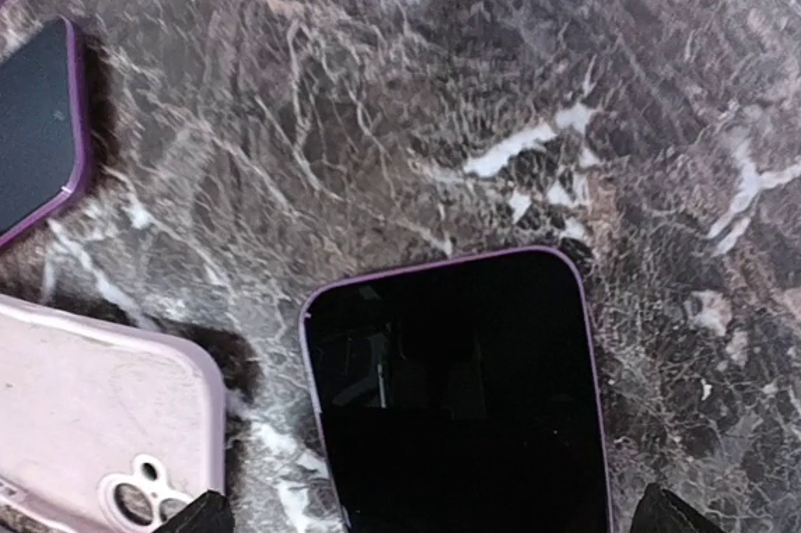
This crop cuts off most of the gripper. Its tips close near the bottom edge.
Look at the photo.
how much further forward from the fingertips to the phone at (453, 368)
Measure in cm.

3.5 cm.

